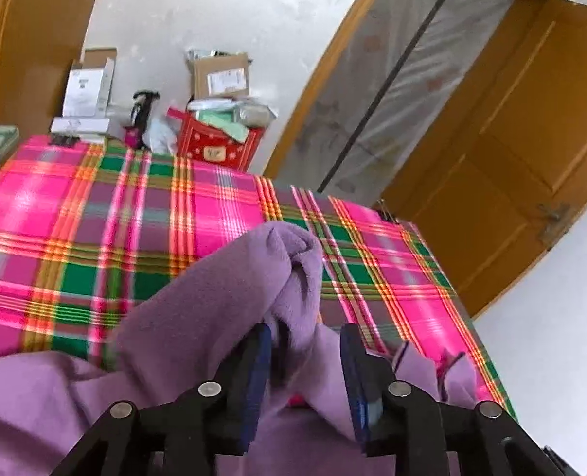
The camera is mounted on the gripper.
**Question:** Need depth of the spot at pixel <320, 18> from the camera. Use a full sentence.
**Answer:** From the lens, the spot at pixel <320, 18> is about 909 mm away.

**Question:** Can you tell how far the spot at pixel <489, 79> is from the camera? Use a full sentence.
**Answer:** Looking through the camera, the spot at pixel <489, 79> is about 1157 mm away.

**Question:** What is the direct line distance between the spot at pixel <314, 196> and the spot at pixel <335, 445>? Use a full sentence.
**Answer:** Taking depth into account, the spot at pixel <314, 196> and the spot at pixel <335, 445> are 390 mm apart.

**Question:** I wonder if the spot at pixel <471, 211> is further away from the camera than the spot at pixel <350, 104>.
**Answer:** No

**Question:** Which object, the spot at pixel <314, 196> or the spot at pixel <335, 445>, has more distance to the camera? Use a full sentence.
**Answer:** Measured from the camera, the farther of the spot at pixel <314, 196> and the spot at pixel <335, 445> is the spot at pixel <314, 196>.

**Question:** Depth estimate for the spot at pixel <180, 103>, please. Use a full sentence.
**Answer:** The spot at pixel <180, 103> sits 1061 mm from the camera.

**Question:** The spot at pixel <320, 18> and the spot at pixel <489, 79>: distance? Use a full sentence.
**Answer:** As the crow flies, the spot at pixel <320, 18> to the spot at pixel <489, 79> is 944 mm.

